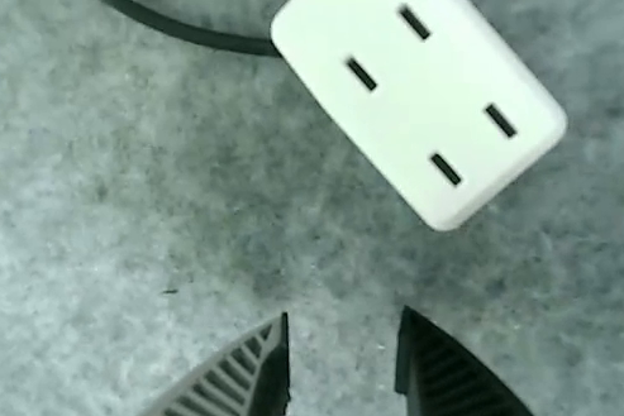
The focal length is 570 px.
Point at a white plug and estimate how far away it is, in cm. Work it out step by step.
Pixel: (396, 55)
Endpoints: (336, 122), (471, 4)
Size in pixels = √((471 - 336)² + (122 - 4)²) = 179 px
Actual size ≈ 2.9 cm
Distance = focal length × actual size / size in pixels = 570 × 2.9 / 179 = 9.2 cm
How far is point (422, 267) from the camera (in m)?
0.13
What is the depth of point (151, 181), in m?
0.13
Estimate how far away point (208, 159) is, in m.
0.12
